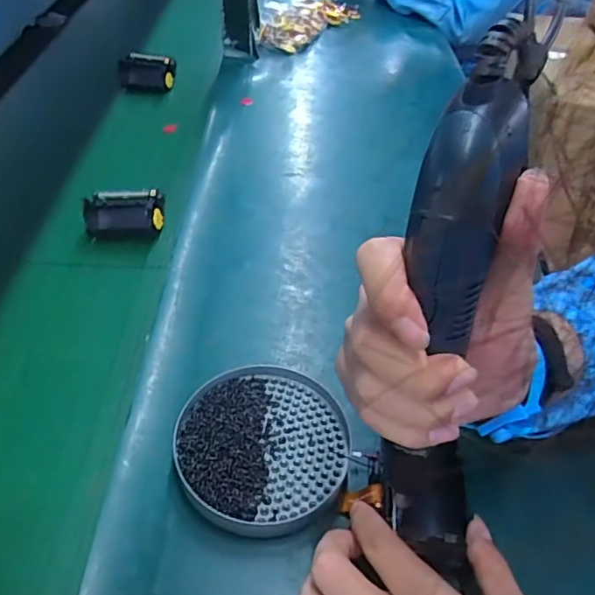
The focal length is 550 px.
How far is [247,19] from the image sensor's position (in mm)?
784

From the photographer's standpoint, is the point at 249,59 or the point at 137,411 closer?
the point at 137,411

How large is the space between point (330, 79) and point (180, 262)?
43.0 centimetres

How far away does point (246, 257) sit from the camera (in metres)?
0.520

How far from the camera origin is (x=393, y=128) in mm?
725

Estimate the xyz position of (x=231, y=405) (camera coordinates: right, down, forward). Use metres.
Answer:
(-0.046, 0.075, 0.386)

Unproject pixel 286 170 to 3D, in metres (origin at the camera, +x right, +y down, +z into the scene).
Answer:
(-0.012, -0.145, 0.628)

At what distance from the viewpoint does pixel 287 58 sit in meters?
0.852

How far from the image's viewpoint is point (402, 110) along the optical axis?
2.499 feet

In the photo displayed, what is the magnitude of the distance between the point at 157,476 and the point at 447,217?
25.5 cm

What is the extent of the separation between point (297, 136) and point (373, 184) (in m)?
0.124

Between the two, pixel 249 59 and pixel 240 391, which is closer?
pixel 240 391

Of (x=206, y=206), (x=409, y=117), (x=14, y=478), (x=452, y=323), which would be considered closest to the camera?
(x=452, y=323)

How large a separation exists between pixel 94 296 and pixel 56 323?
1.53 inches

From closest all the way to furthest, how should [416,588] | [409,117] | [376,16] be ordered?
[416,588] → [409,117] → [376,16]

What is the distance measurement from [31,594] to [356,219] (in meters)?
0.417

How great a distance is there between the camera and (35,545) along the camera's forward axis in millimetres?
350

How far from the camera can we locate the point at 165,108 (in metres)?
0.740

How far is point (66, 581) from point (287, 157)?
1.573 ft

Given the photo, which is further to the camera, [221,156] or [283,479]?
[221,156]

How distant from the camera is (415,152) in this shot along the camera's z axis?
26.82 inches

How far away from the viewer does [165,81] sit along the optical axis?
764 millimetres

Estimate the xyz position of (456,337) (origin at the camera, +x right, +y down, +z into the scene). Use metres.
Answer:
(0.069, 0.017, 0.242)
